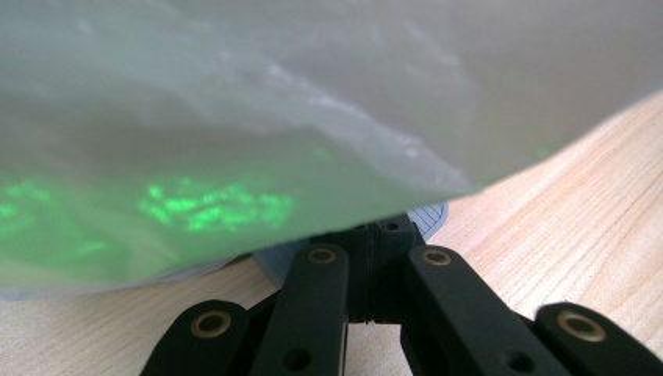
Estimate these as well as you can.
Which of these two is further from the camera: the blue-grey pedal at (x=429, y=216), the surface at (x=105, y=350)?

blue-grey pedal at (x=429, y=216)

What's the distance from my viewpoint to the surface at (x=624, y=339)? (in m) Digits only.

0.053

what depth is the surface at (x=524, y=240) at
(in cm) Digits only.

13.8

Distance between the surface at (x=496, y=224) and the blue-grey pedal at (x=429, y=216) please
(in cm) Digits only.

3.8

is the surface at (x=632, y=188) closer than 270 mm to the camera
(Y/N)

Y

